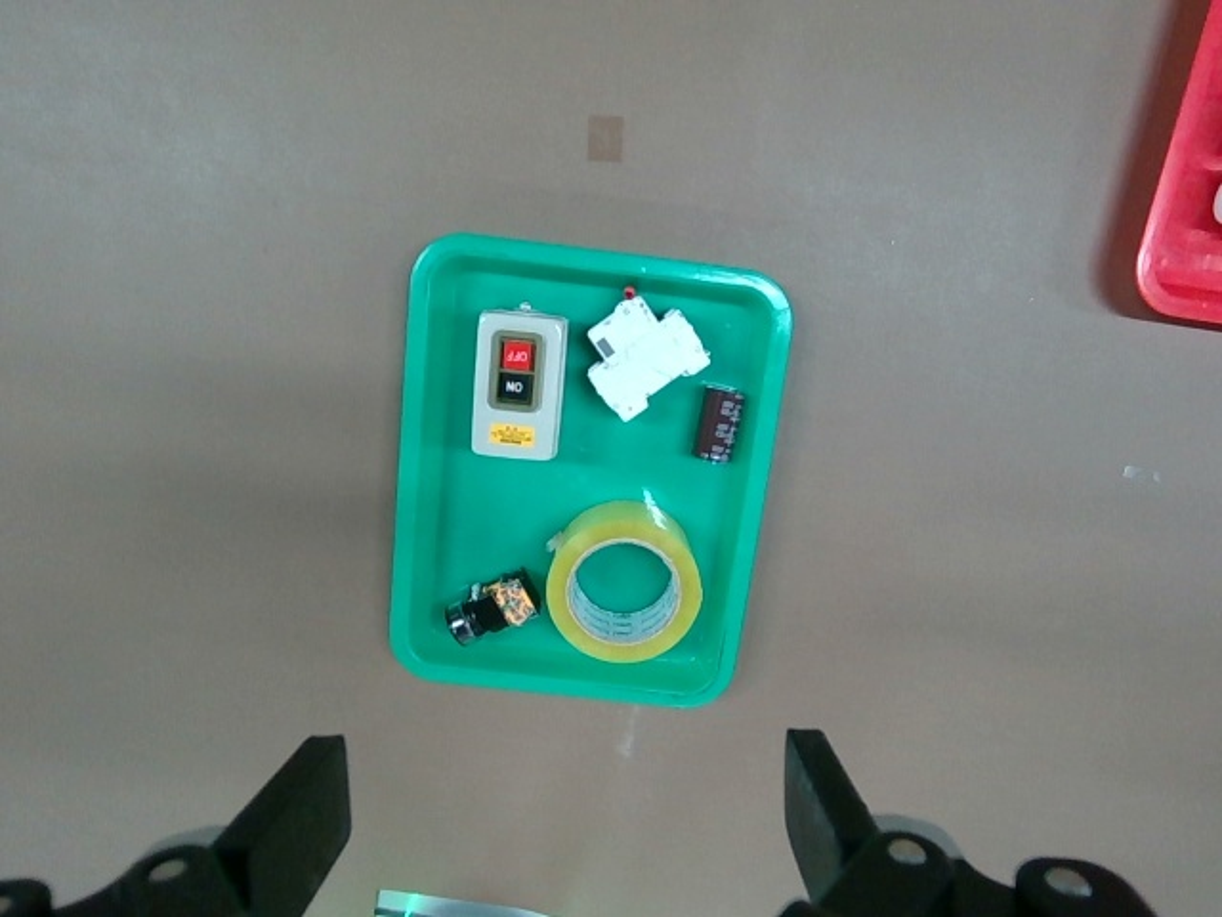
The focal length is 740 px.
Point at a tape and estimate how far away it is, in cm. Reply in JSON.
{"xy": [638, 635], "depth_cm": 54.9}
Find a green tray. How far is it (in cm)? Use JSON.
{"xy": [478, 516], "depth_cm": 56.8}
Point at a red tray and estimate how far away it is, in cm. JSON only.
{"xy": [1180, 243], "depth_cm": 52.3}
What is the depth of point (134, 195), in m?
0.515
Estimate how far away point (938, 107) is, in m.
0.505
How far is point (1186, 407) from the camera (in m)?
0.554
